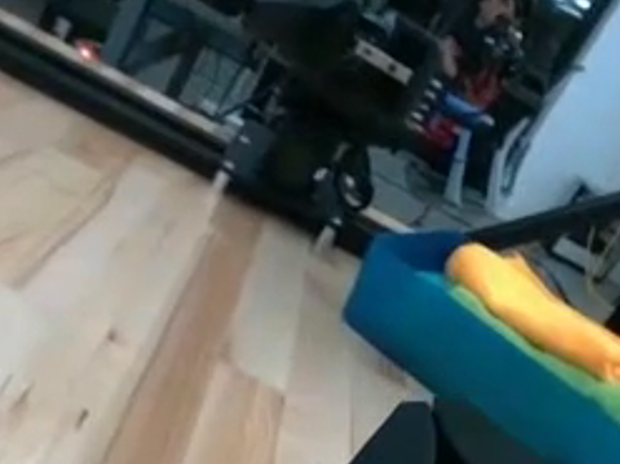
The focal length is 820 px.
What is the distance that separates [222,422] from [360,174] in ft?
1.277

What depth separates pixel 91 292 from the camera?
0.477 meters

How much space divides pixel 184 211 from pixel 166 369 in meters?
0.234

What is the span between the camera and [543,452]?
0.553 m

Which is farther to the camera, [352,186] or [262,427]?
[352,186]

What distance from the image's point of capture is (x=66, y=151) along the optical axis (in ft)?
2.127

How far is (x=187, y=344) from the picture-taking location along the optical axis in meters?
0.477

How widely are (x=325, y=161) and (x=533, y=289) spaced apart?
9.17 inches

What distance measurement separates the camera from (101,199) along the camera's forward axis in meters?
0.598

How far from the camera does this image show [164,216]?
0.626m

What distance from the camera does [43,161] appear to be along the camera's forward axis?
0.606 metres

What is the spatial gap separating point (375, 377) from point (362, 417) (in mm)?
62

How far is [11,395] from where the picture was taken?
14.31 inches

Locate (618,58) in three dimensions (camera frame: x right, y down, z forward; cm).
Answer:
(170.3, -94.7, 446.6)

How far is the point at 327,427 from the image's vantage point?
1.541ft

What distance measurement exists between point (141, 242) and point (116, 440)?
8.68 inches

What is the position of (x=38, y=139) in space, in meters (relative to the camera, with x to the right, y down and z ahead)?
(-0.206, -0.070, 0.640)

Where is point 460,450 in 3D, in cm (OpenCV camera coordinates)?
(1.6, 2.4, 8.6)

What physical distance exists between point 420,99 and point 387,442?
499mm
